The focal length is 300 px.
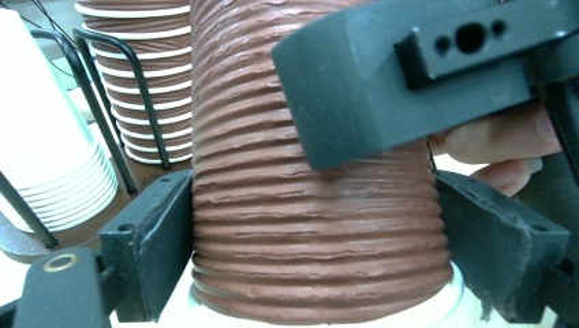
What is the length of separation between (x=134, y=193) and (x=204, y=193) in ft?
0.67

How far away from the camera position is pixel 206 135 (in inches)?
2.96

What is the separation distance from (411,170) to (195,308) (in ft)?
0.20

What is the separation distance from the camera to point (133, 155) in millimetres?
275

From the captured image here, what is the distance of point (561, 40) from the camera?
0.05 m

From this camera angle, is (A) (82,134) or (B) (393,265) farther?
(A) (82,134)

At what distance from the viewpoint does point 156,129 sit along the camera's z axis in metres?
0.25

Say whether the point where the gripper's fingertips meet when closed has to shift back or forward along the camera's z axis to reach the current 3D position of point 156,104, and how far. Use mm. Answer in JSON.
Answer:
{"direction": "forward", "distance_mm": 124}

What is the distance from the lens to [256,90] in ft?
0.22

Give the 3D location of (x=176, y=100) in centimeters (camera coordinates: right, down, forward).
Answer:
(-9.3, -5.3, 24.4)

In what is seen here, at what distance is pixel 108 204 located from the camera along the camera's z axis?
0.24 metres

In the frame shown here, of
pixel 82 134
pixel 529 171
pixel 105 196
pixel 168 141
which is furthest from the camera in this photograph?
pixel 168 141

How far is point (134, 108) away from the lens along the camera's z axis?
0.24 metres

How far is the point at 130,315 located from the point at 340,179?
0.06 meters

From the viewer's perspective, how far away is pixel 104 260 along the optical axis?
6.2 cm

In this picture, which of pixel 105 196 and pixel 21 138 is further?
pixel 105 196

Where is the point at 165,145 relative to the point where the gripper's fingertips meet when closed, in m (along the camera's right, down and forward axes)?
(-0.119, -0.024, 0.147)

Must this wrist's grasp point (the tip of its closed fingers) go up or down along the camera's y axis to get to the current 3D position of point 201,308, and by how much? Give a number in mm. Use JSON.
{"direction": "down", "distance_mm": 26}

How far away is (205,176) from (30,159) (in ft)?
0.57

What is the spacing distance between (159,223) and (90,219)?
0.20 meters

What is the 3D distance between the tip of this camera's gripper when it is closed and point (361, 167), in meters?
0.05

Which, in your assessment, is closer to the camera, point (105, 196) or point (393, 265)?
point (393, 265)

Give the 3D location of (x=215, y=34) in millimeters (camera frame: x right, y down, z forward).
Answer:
(-19, -33, 75)

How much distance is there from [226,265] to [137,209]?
2.5cm

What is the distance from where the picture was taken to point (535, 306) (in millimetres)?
63

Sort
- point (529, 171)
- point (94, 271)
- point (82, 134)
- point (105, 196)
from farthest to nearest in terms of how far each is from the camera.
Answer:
point (105, 196) > point (82, 134) > point (529, 171) > point (94, 271)

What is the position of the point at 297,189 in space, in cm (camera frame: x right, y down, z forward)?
(0.2, 0.5, 6.2)
